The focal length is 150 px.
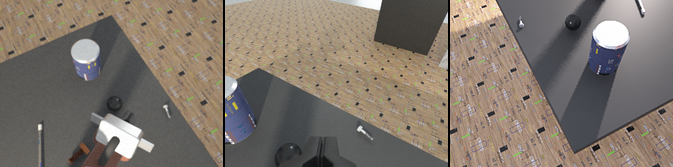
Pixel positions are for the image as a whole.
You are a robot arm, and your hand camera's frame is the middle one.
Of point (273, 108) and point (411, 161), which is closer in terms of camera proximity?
point (411, 161)

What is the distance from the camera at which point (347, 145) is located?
0.934ft

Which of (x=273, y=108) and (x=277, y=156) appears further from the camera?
(x=273, y=108)

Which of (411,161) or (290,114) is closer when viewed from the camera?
(411,161)

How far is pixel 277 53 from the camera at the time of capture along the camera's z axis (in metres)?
2.188

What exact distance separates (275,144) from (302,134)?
5.2 cm

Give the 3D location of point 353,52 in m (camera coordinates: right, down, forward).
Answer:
(0.265, -0.472, 2.307)

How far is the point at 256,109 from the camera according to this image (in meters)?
0.345

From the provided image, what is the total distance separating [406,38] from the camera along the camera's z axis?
234.2cm

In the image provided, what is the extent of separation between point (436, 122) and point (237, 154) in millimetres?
1542

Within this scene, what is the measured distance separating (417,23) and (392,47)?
0.493m

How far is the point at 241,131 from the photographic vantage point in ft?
0.896

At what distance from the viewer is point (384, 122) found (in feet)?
4.345

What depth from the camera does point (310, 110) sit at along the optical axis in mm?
349

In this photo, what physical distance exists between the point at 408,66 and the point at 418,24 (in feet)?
2.125

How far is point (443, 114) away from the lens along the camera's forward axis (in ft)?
4.662

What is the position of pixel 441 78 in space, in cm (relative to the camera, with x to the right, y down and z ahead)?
(131.8, -6.5, 187.3)

